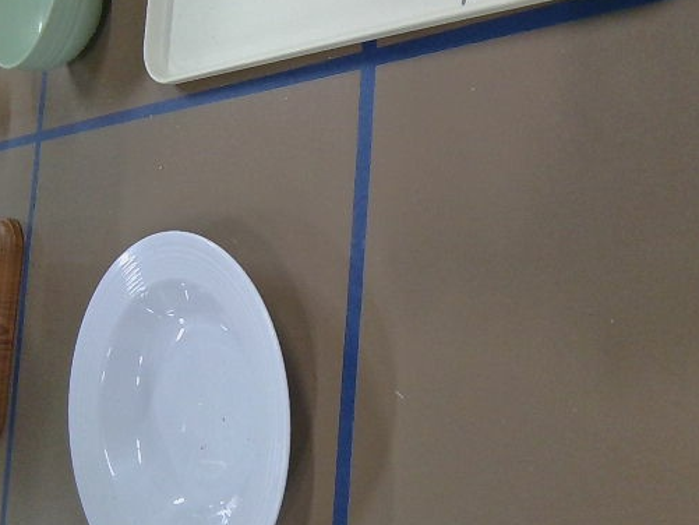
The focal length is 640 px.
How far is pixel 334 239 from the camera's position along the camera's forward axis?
36.0 cm

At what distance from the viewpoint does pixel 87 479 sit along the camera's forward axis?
0.441m

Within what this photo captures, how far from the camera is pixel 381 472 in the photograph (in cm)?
33.0

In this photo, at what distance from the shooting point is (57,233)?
22.33 inches

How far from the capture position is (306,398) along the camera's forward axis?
1.198 feet

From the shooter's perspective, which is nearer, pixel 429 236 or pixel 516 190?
pixel 516 190

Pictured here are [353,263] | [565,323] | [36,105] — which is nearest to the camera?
[565,323]

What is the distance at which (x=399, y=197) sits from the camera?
0.333 meters

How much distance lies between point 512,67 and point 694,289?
4.95 inches

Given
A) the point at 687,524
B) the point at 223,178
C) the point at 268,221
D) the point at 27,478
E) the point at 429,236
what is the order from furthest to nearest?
the point at 27,478 → the point at 223,178 → the point at 268,221 → the point at 429,236 → the point at 687,524

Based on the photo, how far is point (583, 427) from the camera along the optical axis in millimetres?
268

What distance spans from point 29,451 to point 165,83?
35.4 centimetres

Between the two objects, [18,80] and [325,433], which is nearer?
[325,433]

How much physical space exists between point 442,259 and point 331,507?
0.485ft

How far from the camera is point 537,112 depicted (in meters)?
0.289

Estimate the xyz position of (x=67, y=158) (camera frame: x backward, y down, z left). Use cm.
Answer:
(-56.6, -9.3, 25.2)

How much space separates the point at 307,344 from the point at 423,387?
7.9cm

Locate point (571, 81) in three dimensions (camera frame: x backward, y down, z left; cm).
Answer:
(-28.1, -7.9, -9.6)

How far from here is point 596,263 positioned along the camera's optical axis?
269 millimetres

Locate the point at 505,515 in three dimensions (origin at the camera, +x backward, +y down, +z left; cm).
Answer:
(-28.7, 11.1, -6.8)

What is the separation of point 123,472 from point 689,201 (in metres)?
0.373

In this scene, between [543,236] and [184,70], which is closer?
[543,236]

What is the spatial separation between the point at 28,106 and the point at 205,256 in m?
0.375
